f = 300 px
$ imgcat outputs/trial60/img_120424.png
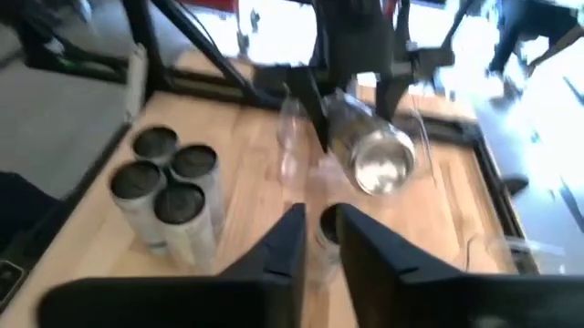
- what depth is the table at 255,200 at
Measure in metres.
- 0.509 m.
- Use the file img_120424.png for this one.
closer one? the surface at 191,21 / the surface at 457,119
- The surface at 191,21.
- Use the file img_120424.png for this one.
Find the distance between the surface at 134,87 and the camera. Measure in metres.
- 0.573 m.
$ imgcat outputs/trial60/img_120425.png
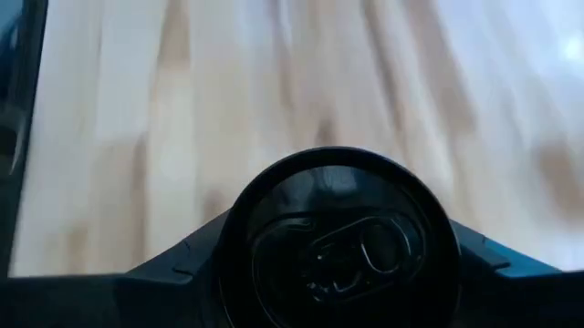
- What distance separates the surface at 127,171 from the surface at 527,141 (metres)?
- 0.368 m.
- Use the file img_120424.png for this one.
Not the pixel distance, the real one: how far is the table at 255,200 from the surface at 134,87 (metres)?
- 0.333 m.
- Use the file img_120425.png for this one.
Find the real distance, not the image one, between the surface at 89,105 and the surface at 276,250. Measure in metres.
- 0.261 m.
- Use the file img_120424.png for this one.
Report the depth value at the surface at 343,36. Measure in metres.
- 0.245 m.
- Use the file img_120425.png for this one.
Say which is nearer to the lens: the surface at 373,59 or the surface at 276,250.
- The surface at 276,250.
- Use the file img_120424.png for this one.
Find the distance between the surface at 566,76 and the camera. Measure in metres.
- 2.790 m.
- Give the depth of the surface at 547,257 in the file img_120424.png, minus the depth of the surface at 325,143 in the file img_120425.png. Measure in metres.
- 0.232 m.
